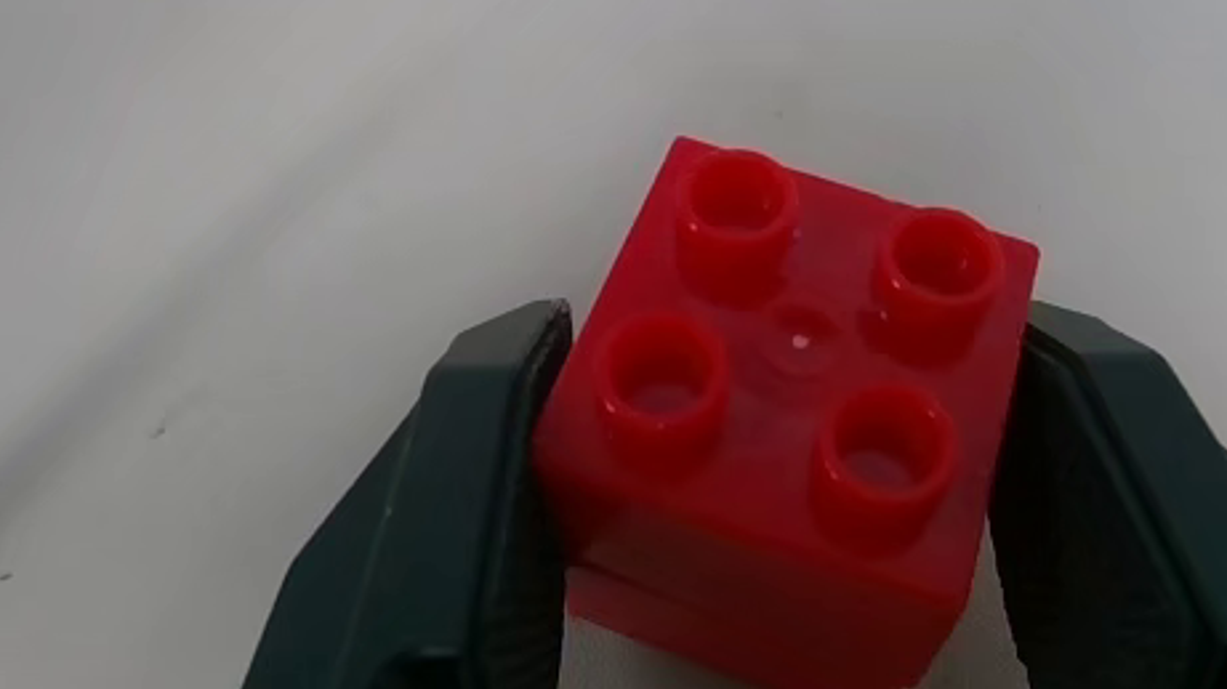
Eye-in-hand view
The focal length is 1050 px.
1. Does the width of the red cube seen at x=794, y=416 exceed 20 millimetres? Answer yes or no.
Yes.
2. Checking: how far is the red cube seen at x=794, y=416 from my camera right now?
Its depth is about 75 millimetres.
